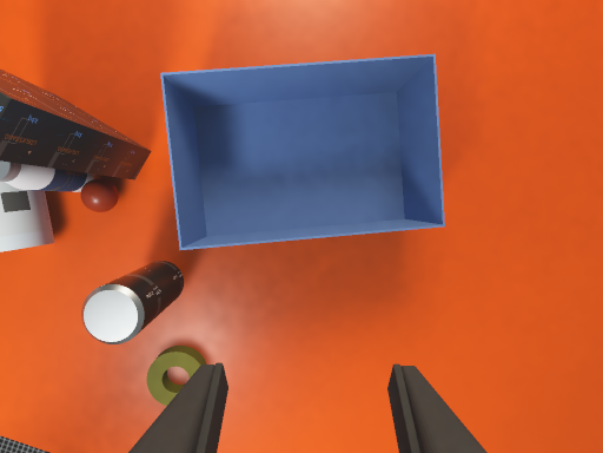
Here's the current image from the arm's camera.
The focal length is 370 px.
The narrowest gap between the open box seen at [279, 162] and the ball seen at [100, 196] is 3.5 inches.
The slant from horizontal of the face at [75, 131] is 90°.
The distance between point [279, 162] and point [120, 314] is 9.3 inches.
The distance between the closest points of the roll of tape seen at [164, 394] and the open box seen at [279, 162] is 5.3 inches.
